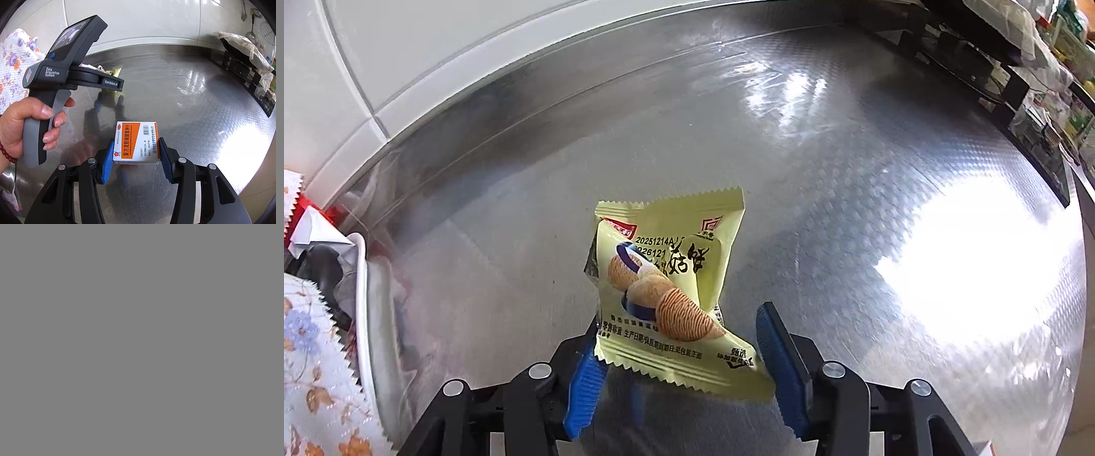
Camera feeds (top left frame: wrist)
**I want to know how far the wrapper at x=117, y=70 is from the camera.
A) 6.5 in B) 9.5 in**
B

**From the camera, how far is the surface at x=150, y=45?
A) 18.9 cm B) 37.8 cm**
B

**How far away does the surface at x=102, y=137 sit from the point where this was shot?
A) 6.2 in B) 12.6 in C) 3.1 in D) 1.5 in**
A

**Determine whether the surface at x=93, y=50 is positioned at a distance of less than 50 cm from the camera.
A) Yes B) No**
A

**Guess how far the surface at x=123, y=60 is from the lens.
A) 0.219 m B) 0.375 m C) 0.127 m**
B

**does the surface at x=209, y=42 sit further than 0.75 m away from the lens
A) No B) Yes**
A

